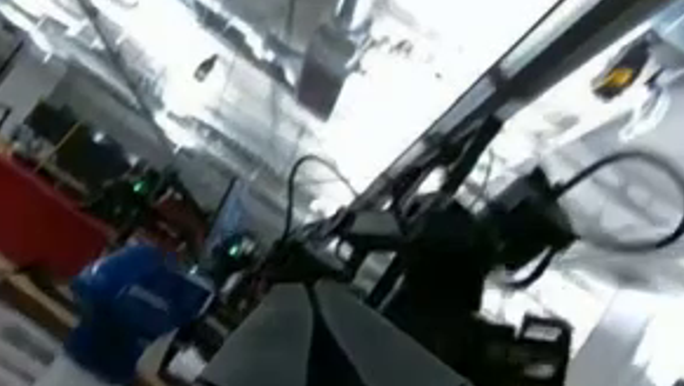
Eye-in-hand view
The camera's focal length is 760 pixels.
The spot at pixel (x=90, y=100) lies at roughly 534 centimeters from the camera.
Seen from the camera, the spot at pixel (x=518, y=347) lies at a depth of 55 centimeters.
From the lens, the spot at pixel (x=132, y=38) is about 542 centimeters away.
Between the spot at pixel (x=69, y=370) and the spot at pixel (x=34, y=102), the one that lies farther from the camera is the spot at pixel (x=34, y=102).
The camera is separated from the spot at pixel (x=678, y=340) by 469 centimeters.
From the lens, the spot at pixel (x=290, y=363) is about 8 centimeters away.
The distance separating the spot at pixel (x=678, y=340) and the spot at pixel (x=34, y=102) is roughly 444 centimeters.
Taking depth into account, the spot at pixel (x=69, y=370) and the spot at pixel (x=290, y=363) are 28 centimeters apart.
